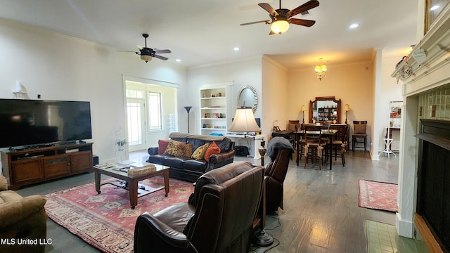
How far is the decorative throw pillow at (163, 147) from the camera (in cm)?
494.1
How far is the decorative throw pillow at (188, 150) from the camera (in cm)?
460.9
